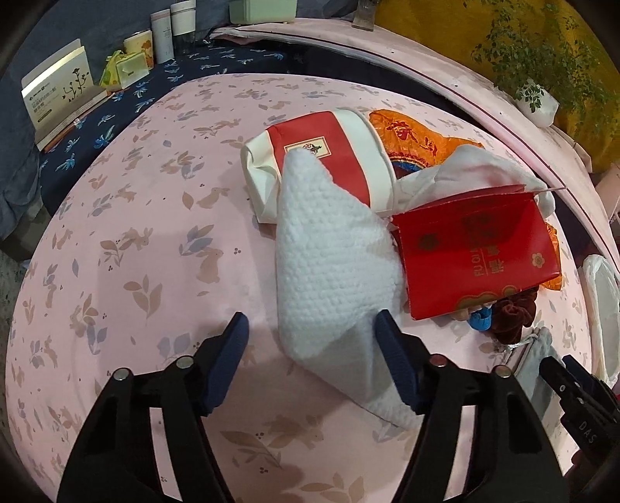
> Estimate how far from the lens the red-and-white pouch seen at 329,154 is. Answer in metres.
About 0.142 m.
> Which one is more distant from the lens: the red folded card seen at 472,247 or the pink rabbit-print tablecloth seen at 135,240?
the pink rabbit-print tablecloth
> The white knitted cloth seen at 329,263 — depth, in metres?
It's 0.108 m away.
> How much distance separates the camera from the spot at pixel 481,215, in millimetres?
That's 81 mm.
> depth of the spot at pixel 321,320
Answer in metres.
Approximately 0.108 m.
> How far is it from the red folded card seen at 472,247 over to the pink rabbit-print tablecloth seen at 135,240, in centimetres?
They're about 21.1 cm apart.
